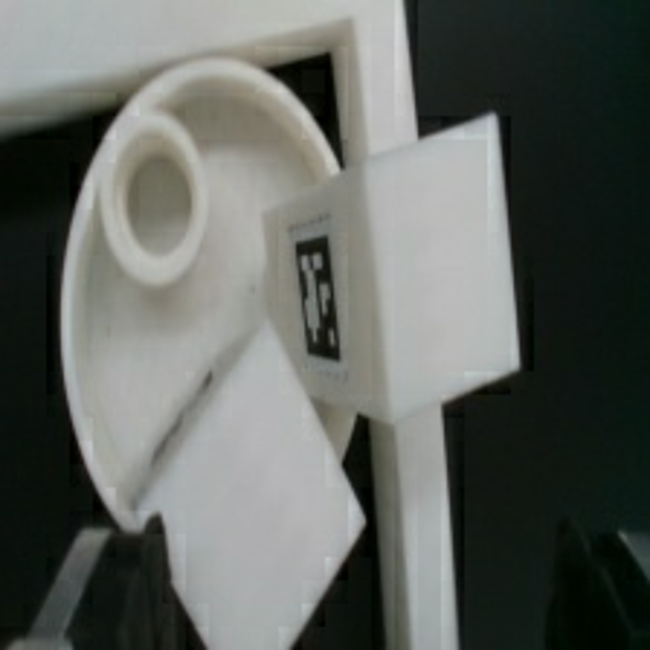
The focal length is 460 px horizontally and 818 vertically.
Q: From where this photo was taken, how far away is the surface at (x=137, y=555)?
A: The camera is 7.3 cm from the surface at (x=137, y=555).
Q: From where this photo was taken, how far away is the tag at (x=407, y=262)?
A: The camera is 10.4 cm from the tag at (x=407, y=262).
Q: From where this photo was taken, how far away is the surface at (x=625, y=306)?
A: The camera is 24.2 cm from the surface at (x=625, y=306).
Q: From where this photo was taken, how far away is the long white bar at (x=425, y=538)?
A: The camera is 18.0 cm from the long white bar at (x=425, y=538).
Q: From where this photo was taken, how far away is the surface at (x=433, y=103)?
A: The camera is 20.5 cm from the surface at (x=433, y=103).
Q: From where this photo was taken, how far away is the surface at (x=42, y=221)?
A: The camera is 16.4 cm from the surface at (x=42, y=221).
